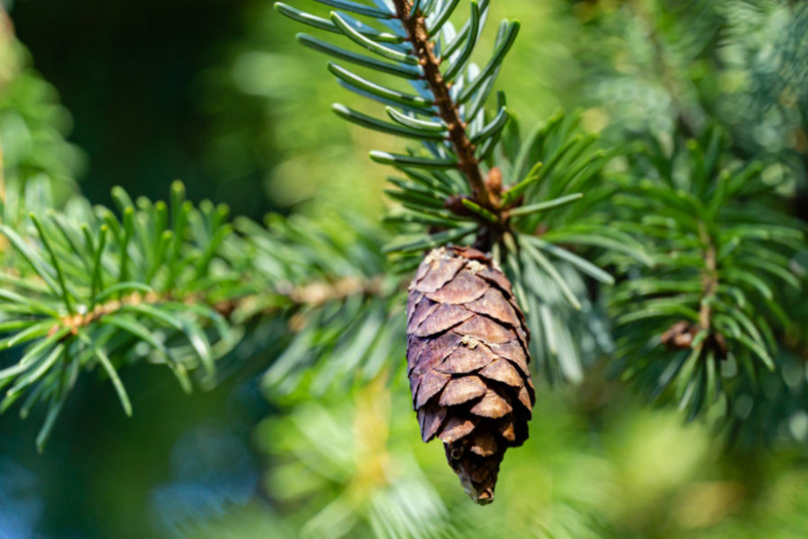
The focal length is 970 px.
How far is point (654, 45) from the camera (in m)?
0.26
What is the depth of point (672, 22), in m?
0.26
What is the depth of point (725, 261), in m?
0.21
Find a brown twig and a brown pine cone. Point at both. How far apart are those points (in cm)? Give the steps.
Brown twig: at (231, 304), depth ≈ 23.6 cm
Brown pine cone: at (468, 364), depth ≈ 17.1 cm
Gap across the image ≈ 5.4 cm
Depth gap = 23.6 - 17.1 = 6.5 cm
Straight-line distance = √(gap across the image² + depth gap²) = √(5.4² + 6.5²) = 8.5 cm
